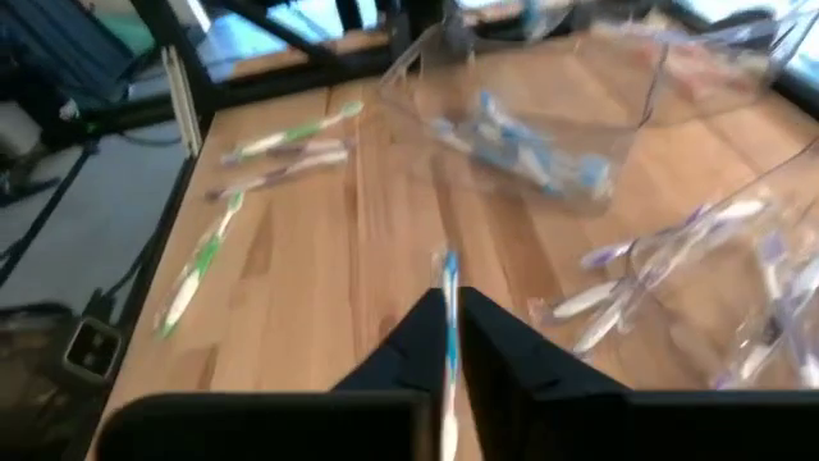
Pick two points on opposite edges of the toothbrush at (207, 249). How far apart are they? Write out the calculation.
Actual size: about 18.2 cm
Opposite edges: (161, 336), (238, 193)
Apparent size = sqrt((238 - 161)^2 + (336 - 193)^2) = 162 px
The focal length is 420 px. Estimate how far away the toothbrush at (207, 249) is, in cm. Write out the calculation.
Depth = focal length * actual size / apparent size = 420 * 18.2 / 162 = 47.2 cm
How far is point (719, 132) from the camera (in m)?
0.444
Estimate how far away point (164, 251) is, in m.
0.462
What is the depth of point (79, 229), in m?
1.835
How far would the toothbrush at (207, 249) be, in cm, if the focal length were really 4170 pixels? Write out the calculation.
Depth = focal length * actual size / apparent size = 4170 * 18.2 / 162 = 468.5 cm
